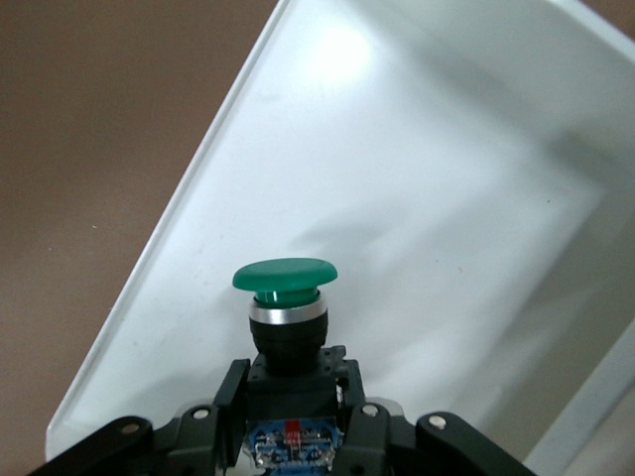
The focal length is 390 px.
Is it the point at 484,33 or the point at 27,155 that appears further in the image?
the point at 27,155

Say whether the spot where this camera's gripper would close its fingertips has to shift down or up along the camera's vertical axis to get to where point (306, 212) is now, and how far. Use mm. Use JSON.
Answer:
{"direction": "up", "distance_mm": 78}

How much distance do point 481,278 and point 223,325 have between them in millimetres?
182

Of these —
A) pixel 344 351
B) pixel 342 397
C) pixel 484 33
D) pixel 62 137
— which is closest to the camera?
pixel 342 397

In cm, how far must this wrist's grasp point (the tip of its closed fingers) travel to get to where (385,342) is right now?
12.3

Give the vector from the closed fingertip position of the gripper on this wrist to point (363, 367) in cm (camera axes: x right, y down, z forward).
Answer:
(4.2, 3.1, 11.0)

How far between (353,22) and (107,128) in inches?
6.91

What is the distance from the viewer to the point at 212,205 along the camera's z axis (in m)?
0.257

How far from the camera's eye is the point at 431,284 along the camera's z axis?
0.265 metres

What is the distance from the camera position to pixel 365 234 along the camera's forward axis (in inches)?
10.20

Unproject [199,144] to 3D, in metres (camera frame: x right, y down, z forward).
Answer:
(-0.079, -0.063, 0.253)

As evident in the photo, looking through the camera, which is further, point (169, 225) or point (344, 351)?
point (169, 225)

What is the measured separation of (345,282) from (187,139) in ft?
0.470

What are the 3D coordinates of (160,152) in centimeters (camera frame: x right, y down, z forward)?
(-10.7, -5.9, 25.6)

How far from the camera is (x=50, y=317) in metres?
0.277

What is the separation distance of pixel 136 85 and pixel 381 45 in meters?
0.162

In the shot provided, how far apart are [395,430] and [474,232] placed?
7.06 inches

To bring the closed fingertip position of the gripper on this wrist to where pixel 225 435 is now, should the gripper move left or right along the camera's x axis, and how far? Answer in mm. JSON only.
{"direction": "left", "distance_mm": 19}

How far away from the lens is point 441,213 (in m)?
0.258

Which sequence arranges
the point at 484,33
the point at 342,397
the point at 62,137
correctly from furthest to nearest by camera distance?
the point at 62,137
the point at 484,33
the point at 342,397

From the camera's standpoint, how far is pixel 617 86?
23.5 cm

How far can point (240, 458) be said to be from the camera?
0.526 feet

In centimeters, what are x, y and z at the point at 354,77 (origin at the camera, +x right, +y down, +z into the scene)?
(2.3, -10.6, 25.0)

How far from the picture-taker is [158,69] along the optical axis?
0.246 m

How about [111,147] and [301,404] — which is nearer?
[301,404]

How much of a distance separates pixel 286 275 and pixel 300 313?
0.049ft

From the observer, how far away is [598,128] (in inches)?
9.69
